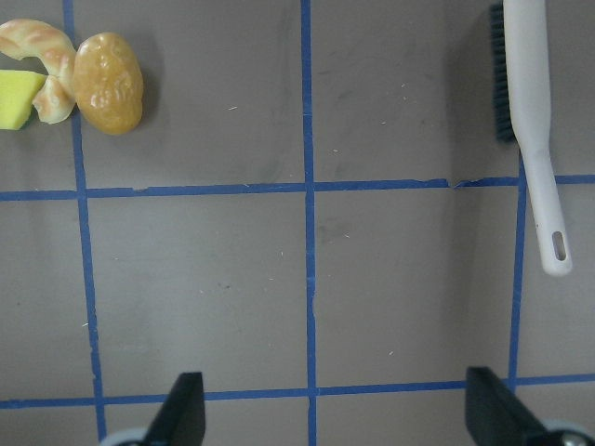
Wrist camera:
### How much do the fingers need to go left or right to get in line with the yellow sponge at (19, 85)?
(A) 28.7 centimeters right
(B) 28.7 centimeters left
B

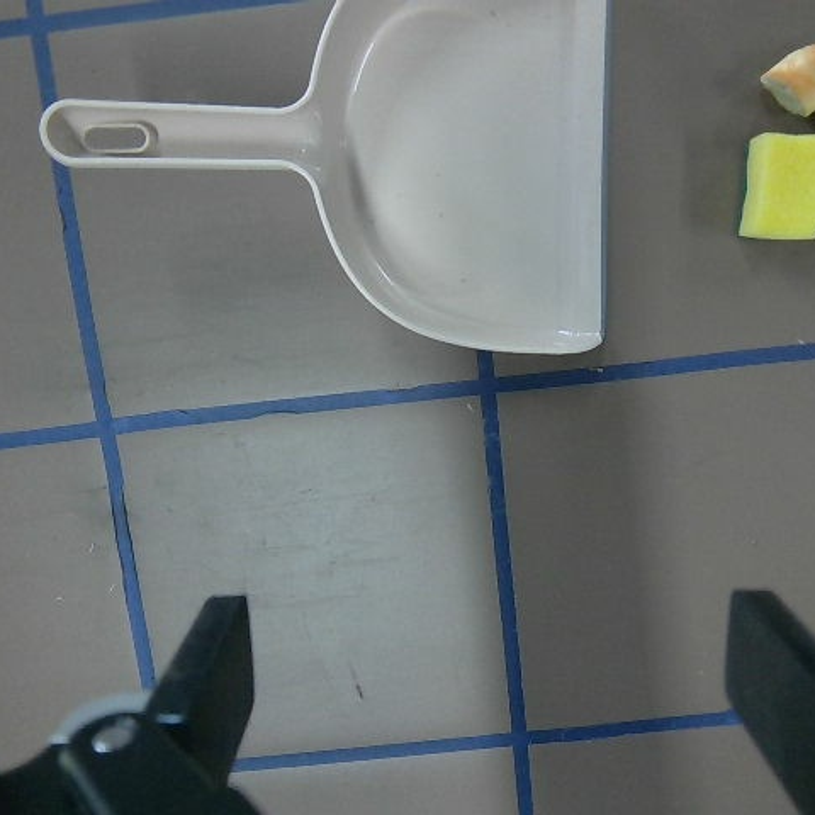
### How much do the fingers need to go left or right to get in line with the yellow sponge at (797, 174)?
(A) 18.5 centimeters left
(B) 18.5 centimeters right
B

